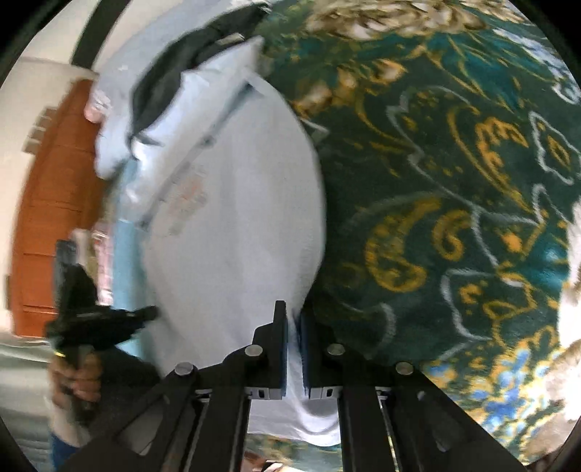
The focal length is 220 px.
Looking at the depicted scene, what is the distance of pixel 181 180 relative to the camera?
293 millimetres

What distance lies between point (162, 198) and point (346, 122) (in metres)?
0.309

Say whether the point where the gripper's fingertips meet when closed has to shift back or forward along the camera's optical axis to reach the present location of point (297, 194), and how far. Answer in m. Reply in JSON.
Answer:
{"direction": "forward", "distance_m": 0.034}

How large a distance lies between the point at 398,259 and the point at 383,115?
0.320 ft

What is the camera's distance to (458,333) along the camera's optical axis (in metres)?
0.091

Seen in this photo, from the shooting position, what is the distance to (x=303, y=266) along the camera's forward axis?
0.149 meters

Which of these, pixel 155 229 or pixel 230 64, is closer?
pixel 230 64

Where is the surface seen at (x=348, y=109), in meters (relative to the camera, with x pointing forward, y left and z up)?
(0.142, -0.044, 0.104)

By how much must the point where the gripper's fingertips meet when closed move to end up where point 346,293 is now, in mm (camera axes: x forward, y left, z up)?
(5, -34, 8)

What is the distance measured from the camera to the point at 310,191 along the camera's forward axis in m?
0.156

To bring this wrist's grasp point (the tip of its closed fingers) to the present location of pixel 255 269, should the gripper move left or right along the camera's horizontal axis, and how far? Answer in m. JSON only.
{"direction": "left", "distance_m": 0.029}

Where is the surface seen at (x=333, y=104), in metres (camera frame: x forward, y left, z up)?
(0.151, -0.035, 0.115)

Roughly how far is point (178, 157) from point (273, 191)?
0.750 feet

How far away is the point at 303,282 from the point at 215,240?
0.115 metres

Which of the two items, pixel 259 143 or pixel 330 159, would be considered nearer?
pixel 330 159

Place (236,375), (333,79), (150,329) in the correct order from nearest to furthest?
(236,375) < (333,79) < (150,329)

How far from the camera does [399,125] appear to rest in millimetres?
117

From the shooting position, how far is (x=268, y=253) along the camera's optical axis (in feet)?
0.573

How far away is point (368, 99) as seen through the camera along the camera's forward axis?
0.133 metres

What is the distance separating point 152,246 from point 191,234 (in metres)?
0.133

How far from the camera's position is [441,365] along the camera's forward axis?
0.308 ft

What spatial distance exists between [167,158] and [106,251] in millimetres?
541

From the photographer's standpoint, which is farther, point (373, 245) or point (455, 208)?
point (373, 245)

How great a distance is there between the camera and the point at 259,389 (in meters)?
0.065

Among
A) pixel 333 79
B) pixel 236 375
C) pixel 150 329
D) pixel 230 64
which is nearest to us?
pixel 236 375

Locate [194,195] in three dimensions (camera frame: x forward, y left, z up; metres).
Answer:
(0.261, 0.120, 0.066)

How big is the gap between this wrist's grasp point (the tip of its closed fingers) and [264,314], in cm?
4.8
